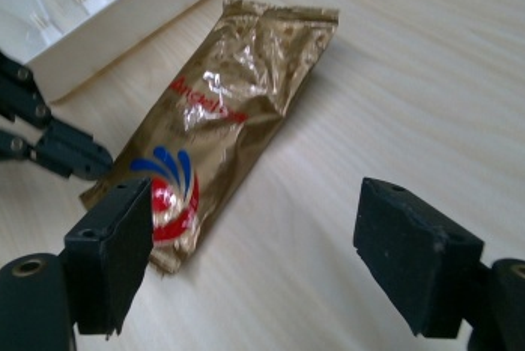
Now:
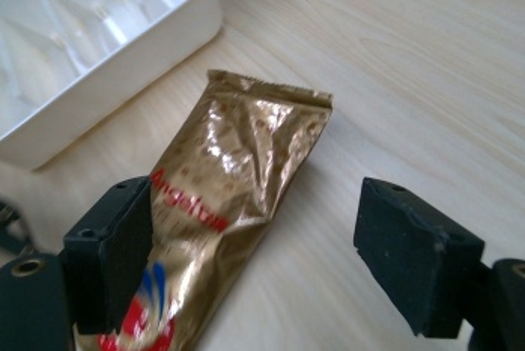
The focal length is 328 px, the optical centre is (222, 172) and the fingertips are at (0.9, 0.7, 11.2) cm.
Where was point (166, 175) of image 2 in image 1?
[187, 82]
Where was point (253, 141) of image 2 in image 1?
[267, 54]
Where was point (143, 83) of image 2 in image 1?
[158, 23]
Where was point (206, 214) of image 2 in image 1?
[227, 111]
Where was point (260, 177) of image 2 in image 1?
[274, 82]
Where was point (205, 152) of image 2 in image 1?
[224, 65]
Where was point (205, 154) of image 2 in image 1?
[224, 66]
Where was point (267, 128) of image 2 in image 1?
[279, 43]
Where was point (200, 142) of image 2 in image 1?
[219, 56]
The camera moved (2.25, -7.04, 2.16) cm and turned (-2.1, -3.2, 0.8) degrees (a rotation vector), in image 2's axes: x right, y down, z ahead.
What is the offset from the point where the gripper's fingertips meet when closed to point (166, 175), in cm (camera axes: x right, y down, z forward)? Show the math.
Same point in image 1: (187, 82)
Lens distortion: small
Without the rotation = (187, 82) rotated by (2.1, 3.2, -0.8) degrees = (204, 70)
Disparity in y = 70 - 175 = -105 px
Pixels from centre = 70 - 172 = -102 px
Depth = (focal length * move down - pixels from centre * move ahead) / disparity = (328 * (-7.04) - (-102) * 2.16) / (-105) = (-2309.12 - (-220.32)) / (-105) = -2088.8 / (-105) = 19.9 cm
Right of the camera = (x - centre x) * depth / focal length = (166 - 222) * 19.9 / 328 = -3.4 cm
Down from the camera = (y - centre y) * depth / focal length = (175 - 172) * 19.9 / 328 = 0.2 cm
From the fingertips = (right, down, depth) - fingertips = (-3.4, 0.2, 19.9) - (0.9, 0.7, 11.2) = (-4.3, -0.5, 8.7) cm
Would the fingertips close on that exact spot? no
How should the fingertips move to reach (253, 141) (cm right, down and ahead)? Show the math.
Same point in image 1: (267, 54)
Lens distortion: small
Without the rotation = (267, 54) rotated by (2.1, 3.2, -0.8) degrees = (285, 38)
Disparity in y = 38 - 141 = -103 px
Pixels from centre = 38 - 172 = -134 px
Depth = (focal length * move down - pixels from centre * move ahead) / disparity = (328 * (-7.04) - (-134) * 2.16) / (-103) = (-2309.12 - (-289.44)) / (-103) = -2019.68 / (-103) = 19.6 cm
Right of the camera = (x - centre x) * depth / focal length = (253 - 222) * 19.6 / 328 = 1.9 cm
Down from the camera = (y - centre y) * depth / focal length = (141 - 172) * 19.6 / 328 = -1.9 cm
From the fingertips = (right, down, depth) - fingertips = (1.9, -1.9, 19.6) - (0.9, 0.7, 11.2) = (1.0, -2.6, 8.4) cm
Would the fingertips close on that exact spot? no
